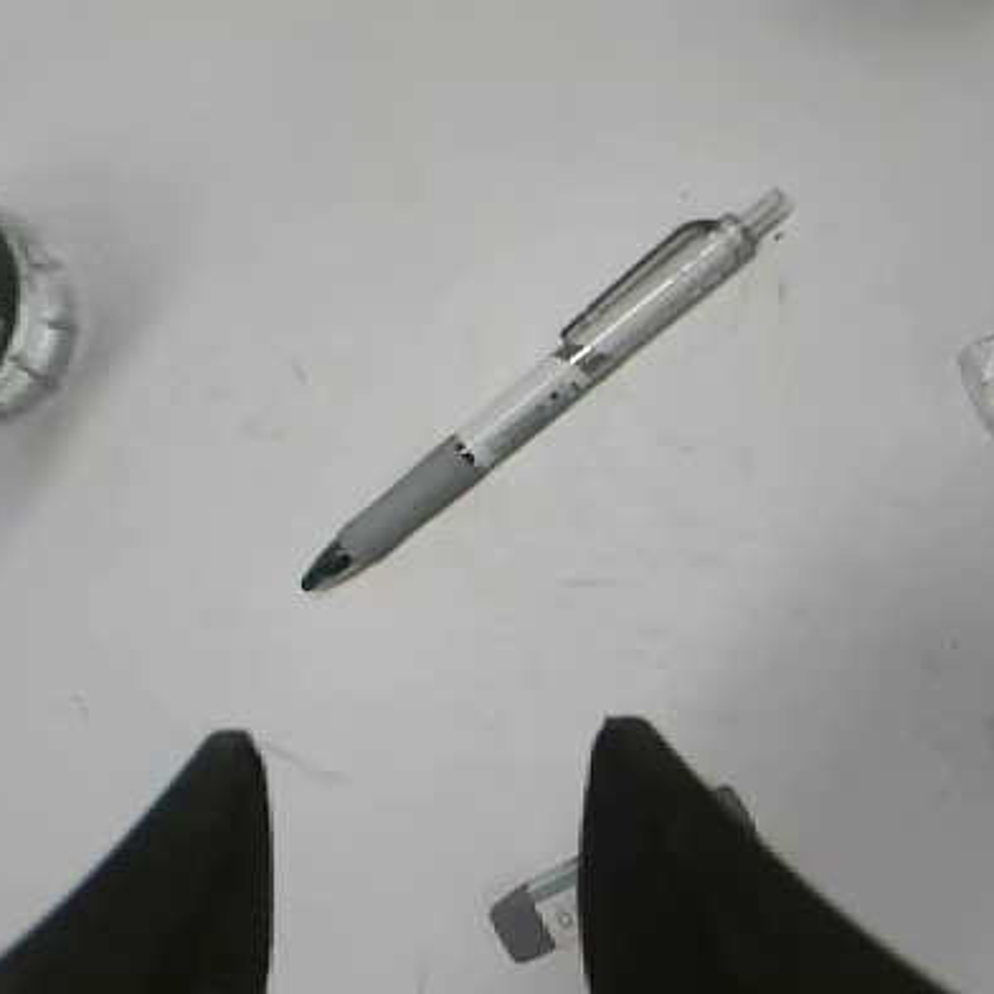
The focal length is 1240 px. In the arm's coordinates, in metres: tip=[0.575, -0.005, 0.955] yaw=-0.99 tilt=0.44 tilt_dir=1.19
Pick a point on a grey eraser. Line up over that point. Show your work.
Grey eraser: at (526, 914)
Going straight down, the gripper lands at: (607, 616)
Error right in the image ≈ -0.018 m
Error up in the image ≈ -0.069 m
Image right, in the arm's axes = (cos(yaw), sin(yaw)) = (cos(-0.99), sin(-0.99)) = (0.549, -0.836)
Image up, in the arm's axes = (-sin(yaw), cos(yaw)) = (0.836, 0.549)
Move = error right × image right + error up × image up = -0.018 × (0.549, -0.836) + (-0.069) × (0.836, 0.549) = (-0.068, -0.023) m
Target = tip + move = (0.575, -0.005) + (-0.068, -0.023) = (0.507, -0.028) m
Distance to move = √((-0.068)² + (-0.023)²) = 0.072 m
Lined up before the move (within 0.02 m)? 0.072 ≥ 0.02, so no
